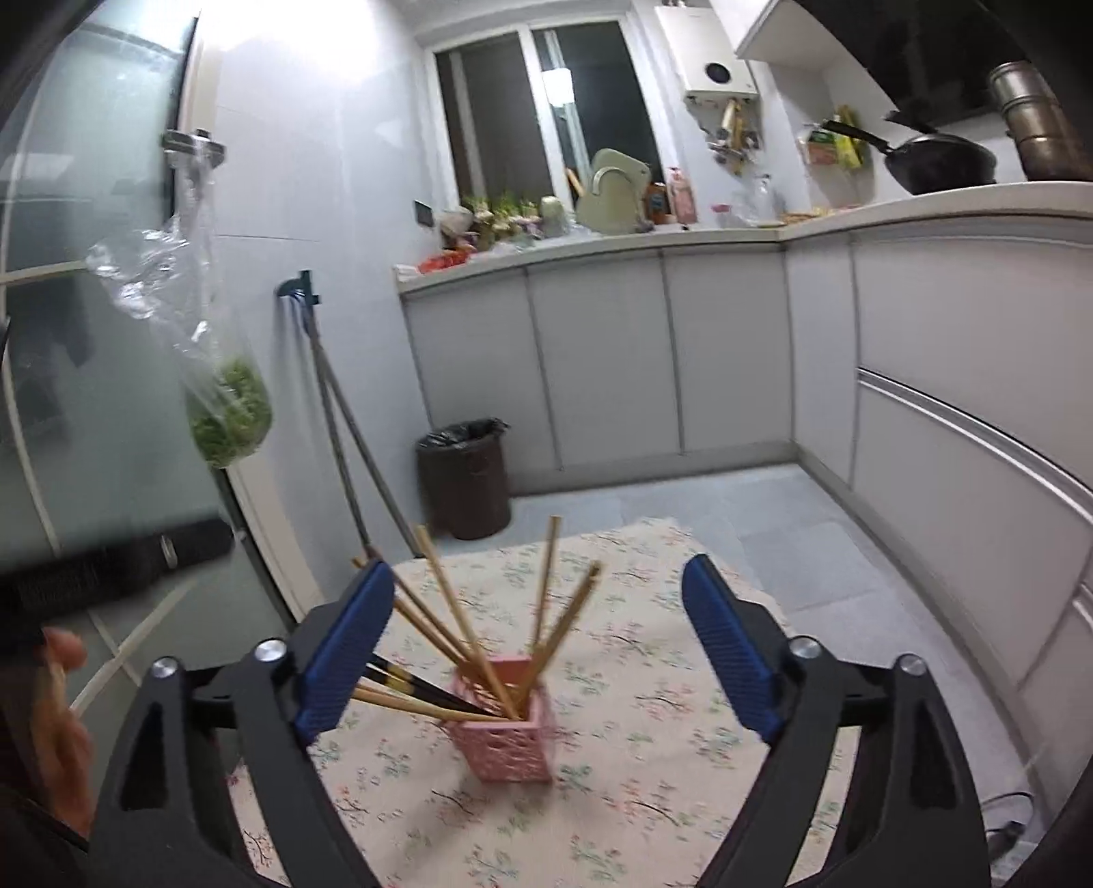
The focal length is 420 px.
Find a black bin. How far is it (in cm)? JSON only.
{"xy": [472, 478], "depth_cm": 115.5}
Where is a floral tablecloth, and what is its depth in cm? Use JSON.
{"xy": [655, 724], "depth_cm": 32.1}
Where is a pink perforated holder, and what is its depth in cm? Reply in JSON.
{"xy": [509, 731], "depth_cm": 25.6}
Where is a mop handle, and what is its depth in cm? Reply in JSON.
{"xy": [336, 440], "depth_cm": 73.2}
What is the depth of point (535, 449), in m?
1.368
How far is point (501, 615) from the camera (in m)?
0.502
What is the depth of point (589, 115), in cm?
150.7
